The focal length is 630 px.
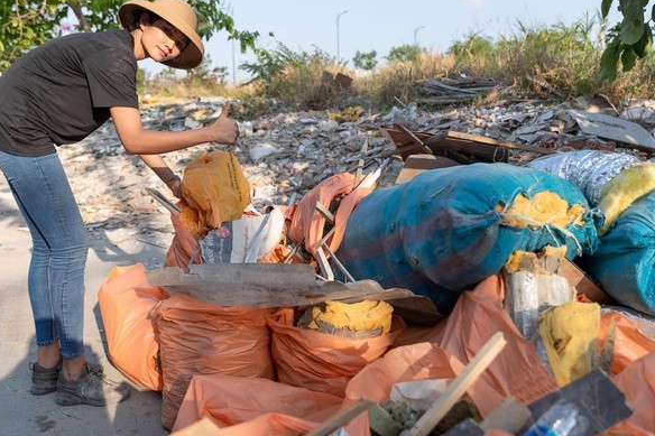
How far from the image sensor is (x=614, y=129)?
5.03m

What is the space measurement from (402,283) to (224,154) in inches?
38.4

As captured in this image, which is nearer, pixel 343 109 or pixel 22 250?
pixel 22 250

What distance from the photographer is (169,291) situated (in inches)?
94.9

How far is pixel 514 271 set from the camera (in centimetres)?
205

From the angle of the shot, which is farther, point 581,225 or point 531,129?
point 531,129

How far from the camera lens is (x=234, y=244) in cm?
271

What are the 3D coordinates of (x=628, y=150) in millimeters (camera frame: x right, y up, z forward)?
(2255, 504, 4695)

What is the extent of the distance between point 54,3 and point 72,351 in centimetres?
804

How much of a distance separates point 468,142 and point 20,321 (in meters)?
2.73

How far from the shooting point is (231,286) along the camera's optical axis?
2.15 m

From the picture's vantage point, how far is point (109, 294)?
2.87 metres

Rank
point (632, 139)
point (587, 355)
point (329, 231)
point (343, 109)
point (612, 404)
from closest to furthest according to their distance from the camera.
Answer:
point (612, 404), point (587, 355), point (329, 231), point (632, 139), point (343, 109)

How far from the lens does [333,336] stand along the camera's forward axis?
2.21m

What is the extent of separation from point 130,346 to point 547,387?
1.70 meters

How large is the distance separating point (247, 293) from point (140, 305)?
0.84 metres

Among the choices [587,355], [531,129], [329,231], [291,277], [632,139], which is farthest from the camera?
[531,129]

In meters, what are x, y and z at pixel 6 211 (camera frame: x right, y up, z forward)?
(-3.30, 0.07, 6.43)

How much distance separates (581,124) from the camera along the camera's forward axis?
5.20m

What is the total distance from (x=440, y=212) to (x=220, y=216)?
1059 mm

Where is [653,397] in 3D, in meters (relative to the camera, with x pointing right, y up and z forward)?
(0.81, -0.45, 1.58)

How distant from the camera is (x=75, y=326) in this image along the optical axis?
2.60 metres
